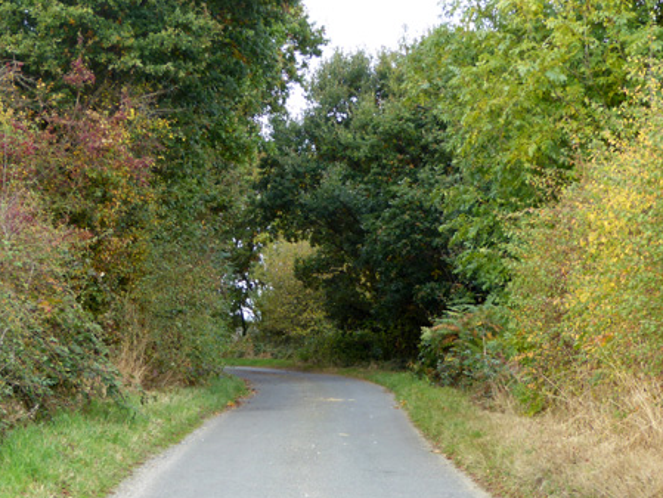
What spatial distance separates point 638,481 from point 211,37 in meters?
13.9

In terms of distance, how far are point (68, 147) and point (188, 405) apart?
5400 mm

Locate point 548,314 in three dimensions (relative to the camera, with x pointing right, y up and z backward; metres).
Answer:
(3.02, -0.90, -11.43)

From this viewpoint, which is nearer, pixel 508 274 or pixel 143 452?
pixel 143 452

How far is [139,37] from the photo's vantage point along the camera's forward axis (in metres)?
16.8

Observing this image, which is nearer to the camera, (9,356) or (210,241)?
(9,356)

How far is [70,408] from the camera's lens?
11763 mm

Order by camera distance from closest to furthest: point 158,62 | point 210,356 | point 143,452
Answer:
point 143,452
point 158,62
point 210,356

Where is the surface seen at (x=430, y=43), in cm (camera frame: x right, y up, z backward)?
(209, 433, -1720)

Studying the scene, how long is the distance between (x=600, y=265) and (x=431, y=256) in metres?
22.6

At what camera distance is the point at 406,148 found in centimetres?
3257

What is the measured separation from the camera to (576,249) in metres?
10.9

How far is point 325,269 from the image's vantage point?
39092 millimetres

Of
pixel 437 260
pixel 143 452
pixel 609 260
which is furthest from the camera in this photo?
pixel 437 260

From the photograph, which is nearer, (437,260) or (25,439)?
(25,439)

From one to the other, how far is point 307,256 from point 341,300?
14.7 ft

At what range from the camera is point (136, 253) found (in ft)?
54.9

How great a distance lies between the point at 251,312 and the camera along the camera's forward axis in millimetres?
52360

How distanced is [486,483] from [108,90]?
12.0 m

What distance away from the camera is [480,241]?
17.8 meters

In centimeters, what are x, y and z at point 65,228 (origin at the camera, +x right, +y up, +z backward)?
(-446, 35, -1377)

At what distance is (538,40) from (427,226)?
15.7 meters

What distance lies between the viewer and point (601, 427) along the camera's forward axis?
8674 mm
